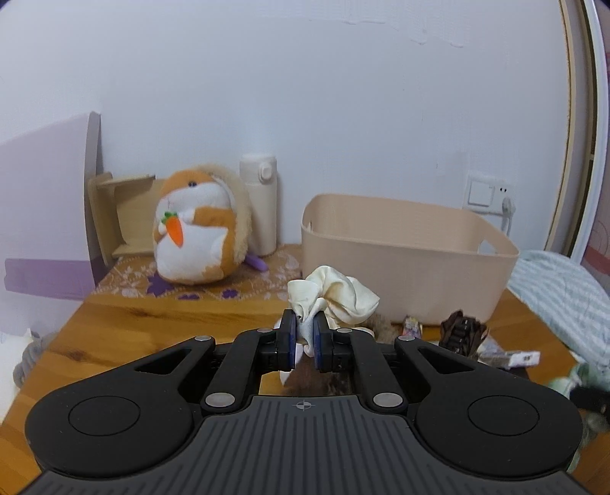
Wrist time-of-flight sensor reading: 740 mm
(1) What is the depth value of the surface at (462, 379) in cm? Tell me briefly.
Solution: About 6.3 centimeters from the camera.
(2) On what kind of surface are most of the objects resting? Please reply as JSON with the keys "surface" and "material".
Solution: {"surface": "table", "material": "wood"}
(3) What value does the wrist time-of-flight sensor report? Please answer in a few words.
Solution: 740 mm
(4) Estimate how far the surface at (339, 72) lies from the surface at (426, 337) in the physical scene. (in cm) Answer in a sentence.
Solution: They're about 46.6 centimeters apart.
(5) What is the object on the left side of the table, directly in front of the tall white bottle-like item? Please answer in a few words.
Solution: An orange-and-white plush toy
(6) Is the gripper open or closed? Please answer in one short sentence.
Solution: The gripper appears to be closed or nearly closed.
(7) How long would a straight line from the cream cloth seen at (335, 298) to the surface at (462, 379) be in cm? Tell me briefly.
Solution: About 10.3 centimeters, straight-line.
